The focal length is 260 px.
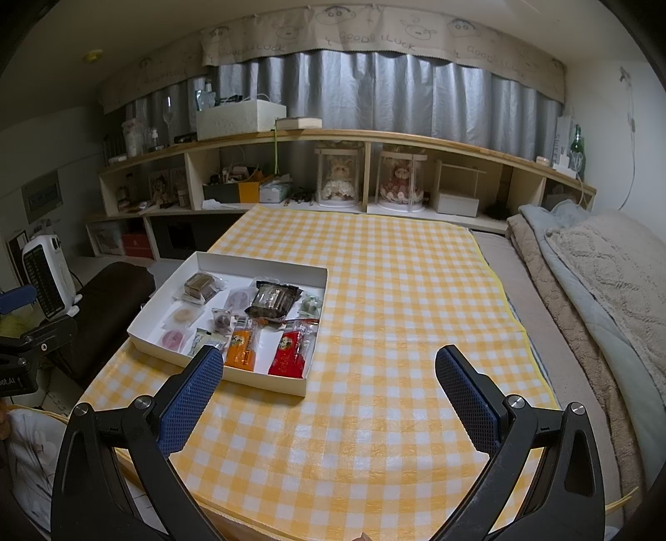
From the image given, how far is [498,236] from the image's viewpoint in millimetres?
802

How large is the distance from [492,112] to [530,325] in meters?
0.971

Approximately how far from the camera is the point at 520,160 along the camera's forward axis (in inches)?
25.78

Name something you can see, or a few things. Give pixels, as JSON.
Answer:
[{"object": "folded blanket", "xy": [603, 266]}]

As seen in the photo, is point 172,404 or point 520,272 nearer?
point 172,404

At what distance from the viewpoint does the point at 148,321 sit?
389 millimetres

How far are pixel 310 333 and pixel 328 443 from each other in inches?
7.18

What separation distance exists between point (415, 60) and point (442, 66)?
12.3 centimetres

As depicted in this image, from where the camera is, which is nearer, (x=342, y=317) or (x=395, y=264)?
(x=342, y=317)

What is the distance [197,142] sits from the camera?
2.579 feet

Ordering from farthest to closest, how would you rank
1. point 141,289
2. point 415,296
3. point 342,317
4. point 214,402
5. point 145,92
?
point 145,92 > point 141,289 > point 415,296 > point 342,317 > point 214,402

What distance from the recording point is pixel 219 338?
0.387 meters

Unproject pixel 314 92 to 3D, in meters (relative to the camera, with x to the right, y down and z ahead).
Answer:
(-0.057, -0.783, 0.909)

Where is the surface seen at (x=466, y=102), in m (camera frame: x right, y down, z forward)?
(0.609, -0.750, 0.816)

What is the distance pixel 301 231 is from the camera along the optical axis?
2.460 ft

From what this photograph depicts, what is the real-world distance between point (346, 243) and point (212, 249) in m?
0.366

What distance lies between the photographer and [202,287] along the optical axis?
1.528ft

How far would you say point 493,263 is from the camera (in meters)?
0.661
